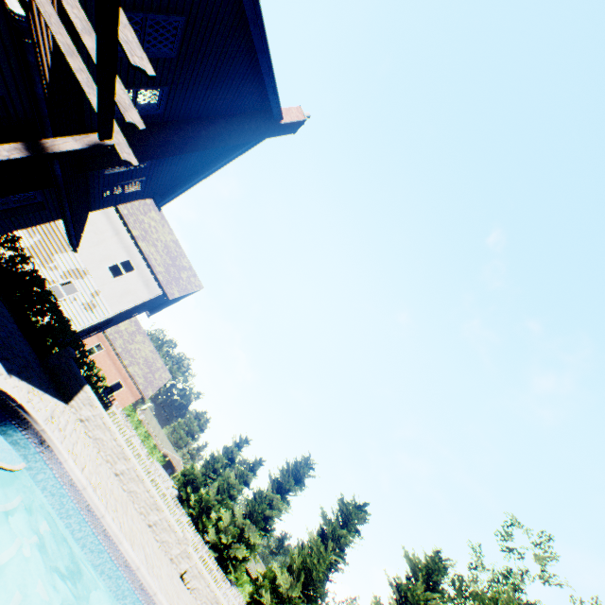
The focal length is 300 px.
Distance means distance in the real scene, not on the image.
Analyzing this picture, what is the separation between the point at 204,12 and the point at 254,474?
41675 millimetres

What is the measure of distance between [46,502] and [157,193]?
12035 mm

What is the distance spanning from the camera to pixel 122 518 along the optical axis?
900 centimetres

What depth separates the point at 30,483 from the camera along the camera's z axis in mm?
6852

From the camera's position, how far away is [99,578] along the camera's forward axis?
7.25m

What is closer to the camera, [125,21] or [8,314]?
[125,21]

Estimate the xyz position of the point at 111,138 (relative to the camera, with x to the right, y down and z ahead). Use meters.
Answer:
(-2.50, -2.14, 3.95)

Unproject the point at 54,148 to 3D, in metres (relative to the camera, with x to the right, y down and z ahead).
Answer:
(-2.98, -1.84, 3.63)

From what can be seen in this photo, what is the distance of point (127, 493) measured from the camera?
464 inches

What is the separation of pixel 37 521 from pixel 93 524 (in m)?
1.13

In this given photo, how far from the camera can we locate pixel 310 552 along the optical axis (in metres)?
22.5

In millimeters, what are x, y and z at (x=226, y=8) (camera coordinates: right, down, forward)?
(-1691, -6523, 6723)

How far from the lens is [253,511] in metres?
29.2

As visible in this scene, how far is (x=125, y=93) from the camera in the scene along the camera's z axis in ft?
11.3

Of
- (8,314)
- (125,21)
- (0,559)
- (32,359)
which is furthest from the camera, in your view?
(8,314)

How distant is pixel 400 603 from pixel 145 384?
33.4m

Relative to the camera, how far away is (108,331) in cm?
3634

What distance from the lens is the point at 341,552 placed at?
74.7 feet

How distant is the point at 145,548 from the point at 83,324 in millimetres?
14217

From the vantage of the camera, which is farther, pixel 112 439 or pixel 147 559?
pixel 112 439

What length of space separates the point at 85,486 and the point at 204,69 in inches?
435

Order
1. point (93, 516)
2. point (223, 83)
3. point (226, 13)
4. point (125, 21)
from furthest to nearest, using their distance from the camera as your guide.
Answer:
point (223, 83) → point (93, 516) → point (226, 13) → point (125, 21)
